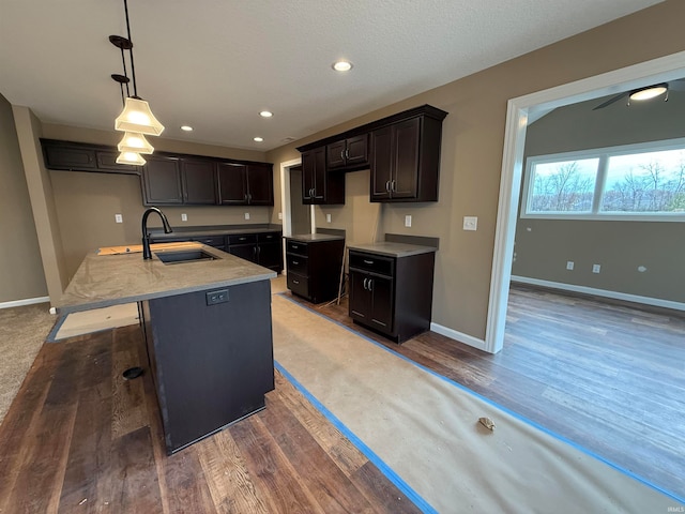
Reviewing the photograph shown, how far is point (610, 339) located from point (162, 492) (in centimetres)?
387

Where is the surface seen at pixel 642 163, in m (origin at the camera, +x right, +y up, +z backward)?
(4.17, 1.30, -3.82)

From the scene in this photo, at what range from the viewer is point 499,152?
2350 millimetres

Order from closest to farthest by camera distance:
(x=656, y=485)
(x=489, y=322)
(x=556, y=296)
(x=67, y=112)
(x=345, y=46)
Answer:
(x=656, y=485) → (x=345, y=46) → (x=489, y=322) → (x=67, y=112) → (x=556, y=296)

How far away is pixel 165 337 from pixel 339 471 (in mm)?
1128

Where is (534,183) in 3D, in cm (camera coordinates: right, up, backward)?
(343, 131, -490)

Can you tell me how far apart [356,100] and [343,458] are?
3277mm

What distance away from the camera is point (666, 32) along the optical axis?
1617 millimetres

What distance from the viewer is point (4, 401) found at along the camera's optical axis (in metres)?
1.89

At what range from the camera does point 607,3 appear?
1.61 m

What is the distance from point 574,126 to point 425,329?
13.6 ft

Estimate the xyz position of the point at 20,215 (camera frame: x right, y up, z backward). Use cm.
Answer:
(-424, 54, -362)

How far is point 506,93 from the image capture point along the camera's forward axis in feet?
7.46

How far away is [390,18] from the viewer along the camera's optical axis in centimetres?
176

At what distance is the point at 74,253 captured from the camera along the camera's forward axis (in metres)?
4.10

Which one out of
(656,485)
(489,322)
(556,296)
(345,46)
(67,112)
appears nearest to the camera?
(656,485)

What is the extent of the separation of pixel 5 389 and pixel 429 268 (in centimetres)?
362

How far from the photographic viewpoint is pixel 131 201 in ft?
14.6

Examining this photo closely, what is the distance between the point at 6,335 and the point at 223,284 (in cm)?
323

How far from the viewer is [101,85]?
8.75 feet

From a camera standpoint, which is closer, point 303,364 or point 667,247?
point 303,364

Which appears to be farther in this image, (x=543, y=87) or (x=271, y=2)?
(x=543, y=87)

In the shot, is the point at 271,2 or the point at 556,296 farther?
the point at 556,296
